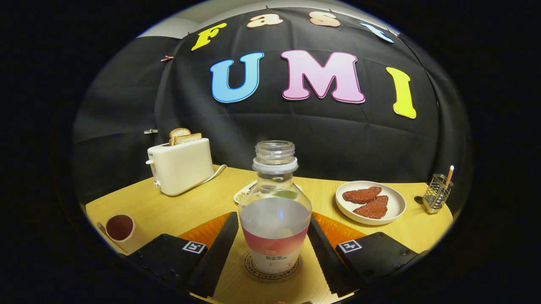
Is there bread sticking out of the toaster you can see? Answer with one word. Yes
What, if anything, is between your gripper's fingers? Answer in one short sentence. A clear plastic bottle with a pink and white label is between my gripper's fingers.
How much farther away does the white toaster at x=181, y=165 sit than the spot at x=372, y=202? Approximately 0.094 m
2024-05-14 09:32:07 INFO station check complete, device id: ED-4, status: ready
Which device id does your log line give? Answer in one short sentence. The device id is ED-4.
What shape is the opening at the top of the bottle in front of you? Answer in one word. Round
